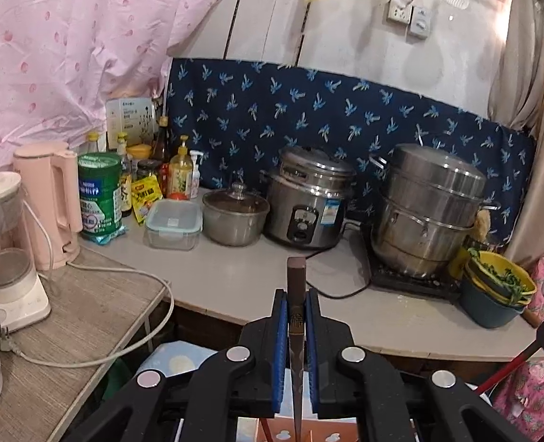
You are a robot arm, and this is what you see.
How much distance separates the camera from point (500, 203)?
Around 82.4 centimeters.
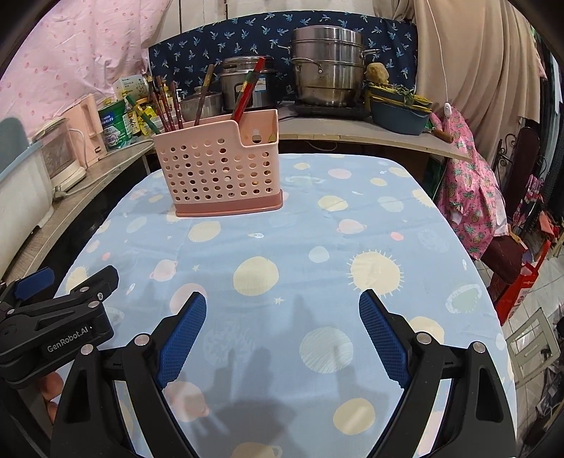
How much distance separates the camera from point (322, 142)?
Around 58.0 centimeters.
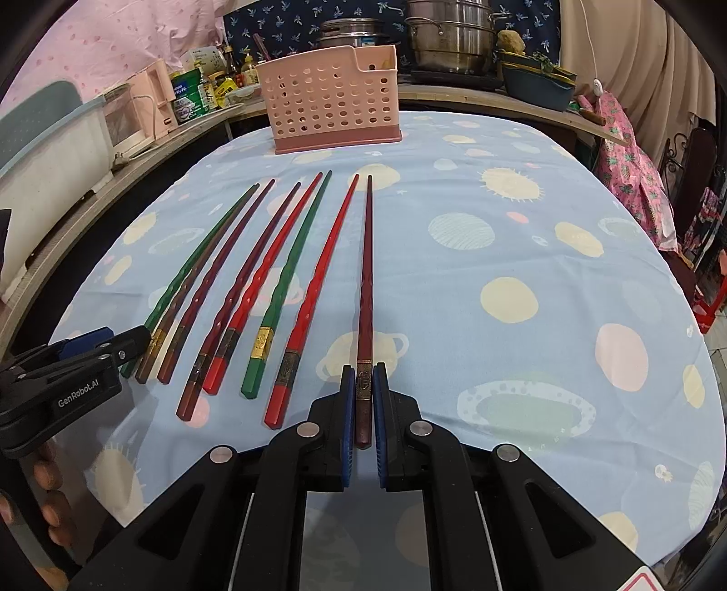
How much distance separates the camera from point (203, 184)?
Around 33.2 centimeters.
